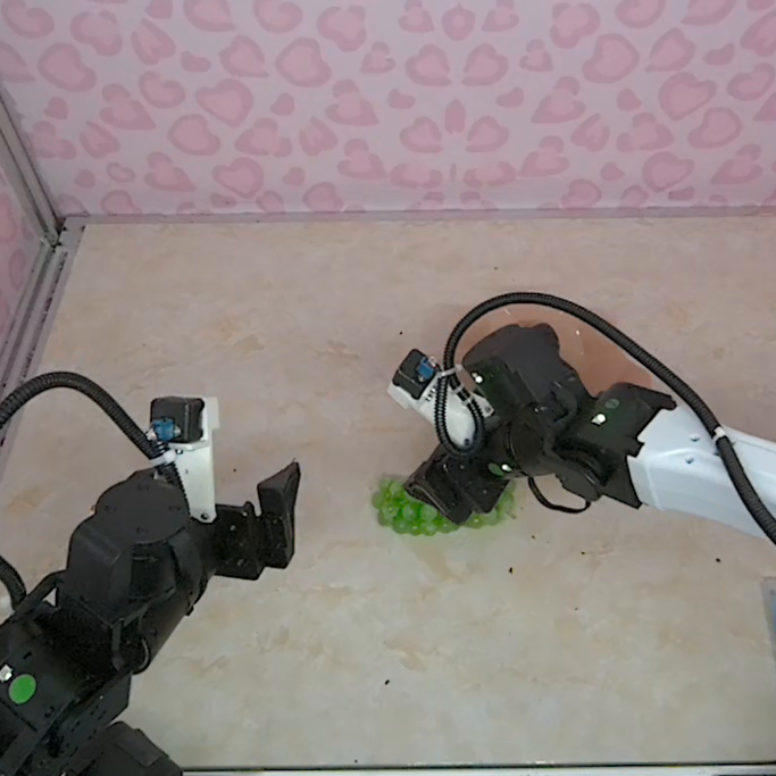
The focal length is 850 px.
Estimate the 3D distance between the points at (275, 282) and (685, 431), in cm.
69.7
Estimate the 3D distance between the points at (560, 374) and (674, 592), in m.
0.37
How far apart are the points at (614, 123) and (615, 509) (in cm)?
51.7
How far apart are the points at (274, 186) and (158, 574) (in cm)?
78.0
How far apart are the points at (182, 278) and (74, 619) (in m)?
0.69
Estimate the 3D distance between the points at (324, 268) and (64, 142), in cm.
39.6
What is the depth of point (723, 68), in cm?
108.2
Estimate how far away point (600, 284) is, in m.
1.16
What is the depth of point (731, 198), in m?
1.25
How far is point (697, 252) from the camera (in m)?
1.21
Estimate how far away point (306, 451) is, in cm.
100.5
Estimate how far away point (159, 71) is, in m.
1.08
